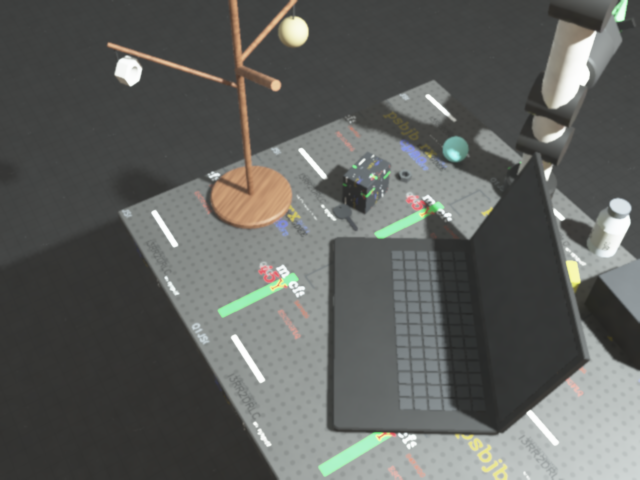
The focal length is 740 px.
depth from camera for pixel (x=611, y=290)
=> 1008 mm
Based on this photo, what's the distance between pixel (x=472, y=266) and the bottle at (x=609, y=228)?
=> 207 mm
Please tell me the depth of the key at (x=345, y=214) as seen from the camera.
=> 1183 mm
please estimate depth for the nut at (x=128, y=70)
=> 985 mm
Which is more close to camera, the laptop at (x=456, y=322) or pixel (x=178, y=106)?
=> the laptop at (x=456, y=322)
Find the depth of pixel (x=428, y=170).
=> 1251 mm
